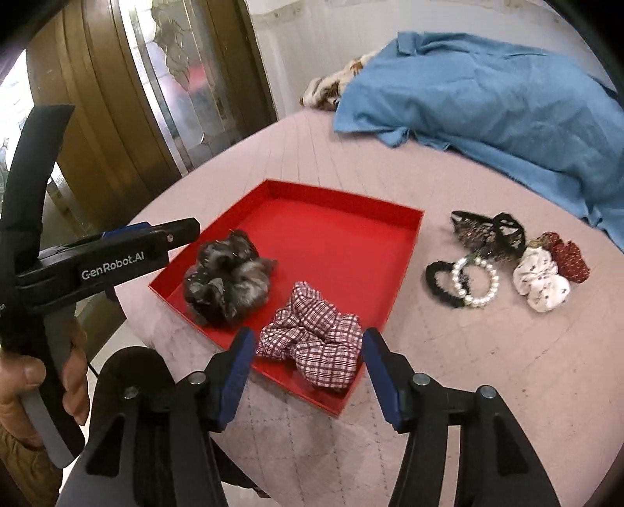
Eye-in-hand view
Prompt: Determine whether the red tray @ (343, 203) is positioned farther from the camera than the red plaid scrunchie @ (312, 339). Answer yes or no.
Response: Yes.

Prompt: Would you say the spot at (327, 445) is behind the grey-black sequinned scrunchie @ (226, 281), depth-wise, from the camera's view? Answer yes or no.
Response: No.

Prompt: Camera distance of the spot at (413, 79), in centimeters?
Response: 43.2 centimeters.

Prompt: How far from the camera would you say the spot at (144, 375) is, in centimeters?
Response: 19.9 centimeters.

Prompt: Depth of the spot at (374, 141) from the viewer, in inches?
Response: 19.0 inches.

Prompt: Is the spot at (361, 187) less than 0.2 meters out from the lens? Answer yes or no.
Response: No.

